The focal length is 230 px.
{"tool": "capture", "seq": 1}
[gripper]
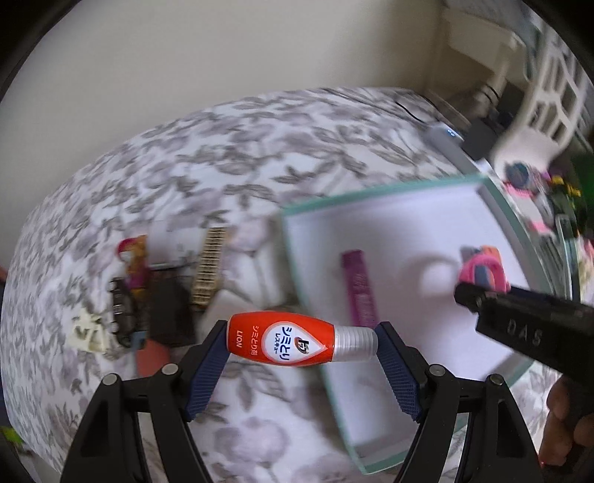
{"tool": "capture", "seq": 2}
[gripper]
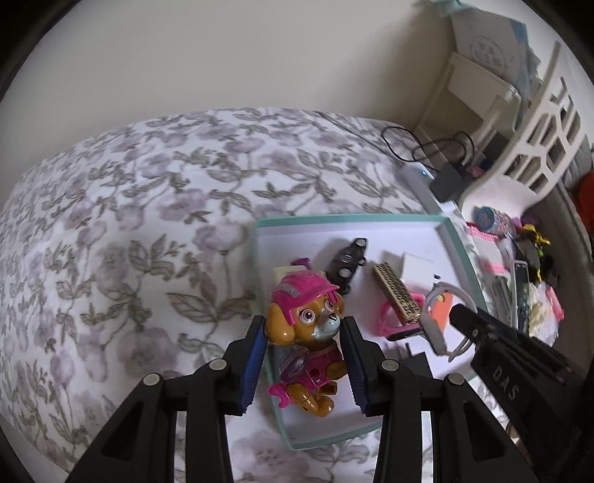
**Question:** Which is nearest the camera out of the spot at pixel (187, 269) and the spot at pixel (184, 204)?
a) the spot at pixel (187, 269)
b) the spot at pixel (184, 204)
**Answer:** a)

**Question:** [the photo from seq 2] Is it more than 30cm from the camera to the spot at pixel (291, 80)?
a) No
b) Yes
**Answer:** b)

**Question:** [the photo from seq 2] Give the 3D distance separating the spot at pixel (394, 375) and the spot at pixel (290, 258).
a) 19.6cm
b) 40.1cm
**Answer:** a)

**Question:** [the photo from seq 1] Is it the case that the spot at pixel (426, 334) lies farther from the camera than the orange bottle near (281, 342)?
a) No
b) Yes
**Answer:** b)

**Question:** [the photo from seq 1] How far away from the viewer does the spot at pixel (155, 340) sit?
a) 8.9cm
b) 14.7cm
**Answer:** b)

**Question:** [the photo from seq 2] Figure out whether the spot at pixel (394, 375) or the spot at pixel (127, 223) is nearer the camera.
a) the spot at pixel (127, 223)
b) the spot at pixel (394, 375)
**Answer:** b)

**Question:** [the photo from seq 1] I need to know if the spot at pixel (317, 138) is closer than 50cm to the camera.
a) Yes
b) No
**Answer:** a)

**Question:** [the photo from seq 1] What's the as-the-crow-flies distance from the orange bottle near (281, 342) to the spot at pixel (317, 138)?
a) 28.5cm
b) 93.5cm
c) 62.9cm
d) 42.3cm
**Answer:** a)

